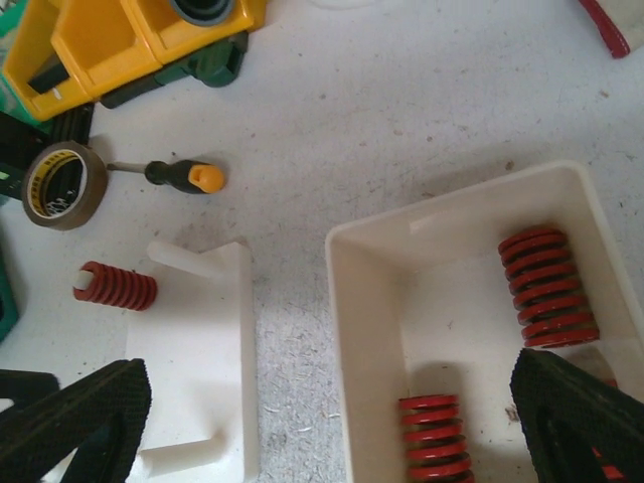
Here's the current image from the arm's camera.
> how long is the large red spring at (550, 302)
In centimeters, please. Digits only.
5.2
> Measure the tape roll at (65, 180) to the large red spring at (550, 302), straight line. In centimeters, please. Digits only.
48.6
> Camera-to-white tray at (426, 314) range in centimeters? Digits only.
21.9
